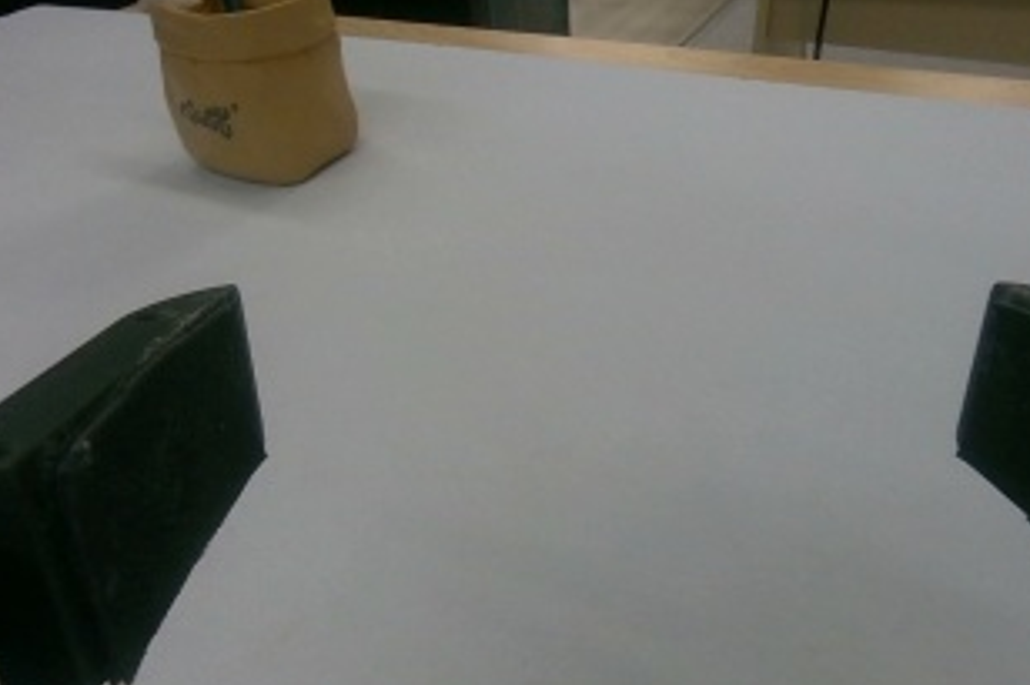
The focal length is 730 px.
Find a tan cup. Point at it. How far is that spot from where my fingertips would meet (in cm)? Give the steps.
Where the fingertips would meet: at (615, 372), depth ≈ 11.2 cm
Tan cup: at (249, 61), depth ≈ 29.8 cm
Forward = object depth − fingertip depth = 29.8 − 11.2 = 18.6 cm
Right of the fingertips ≈ -13.6 cm
Down from the fingertips ≈ -11.7 cm
Total distance = √(forward² + right² + down²) = √(18.6² + (-13.6)² + (-11.7)²) = 25.8 cm
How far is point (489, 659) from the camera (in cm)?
15.6
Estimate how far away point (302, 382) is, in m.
0.230
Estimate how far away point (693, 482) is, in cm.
19.0
